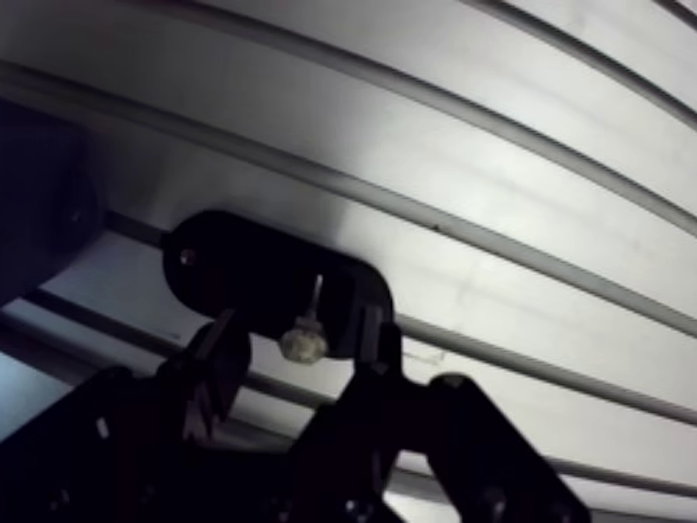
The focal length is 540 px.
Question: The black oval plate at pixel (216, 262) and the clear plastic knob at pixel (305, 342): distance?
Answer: Close to 6.2 centimeters.

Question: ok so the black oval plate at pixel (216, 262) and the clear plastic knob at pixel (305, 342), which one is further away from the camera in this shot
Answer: The black oval plate is the more distant one.

